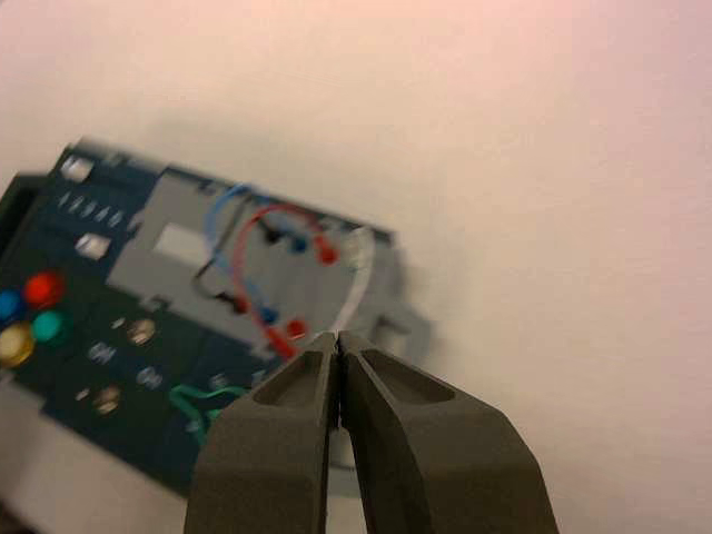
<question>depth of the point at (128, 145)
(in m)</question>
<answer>Its depth is about 0.507 m.</answer>
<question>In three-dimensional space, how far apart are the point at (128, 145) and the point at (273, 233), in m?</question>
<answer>~0.273 m</answer>
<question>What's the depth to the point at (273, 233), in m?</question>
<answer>Estimated at 0.348 m.</answer>
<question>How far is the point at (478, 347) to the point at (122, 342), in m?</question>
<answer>Approximately 0.277 m.</answer>
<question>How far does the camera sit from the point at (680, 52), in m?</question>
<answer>I'd estimate 0.449 m.</answer>
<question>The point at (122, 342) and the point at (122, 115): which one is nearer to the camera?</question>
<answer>Closer: the point at (122, 342)</answer>
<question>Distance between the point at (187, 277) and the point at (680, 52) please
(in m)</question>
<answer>I'd say 0.473 m.</answer>
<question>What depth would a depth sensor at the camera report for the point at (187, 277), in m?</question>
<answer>0.350 m.</answer>
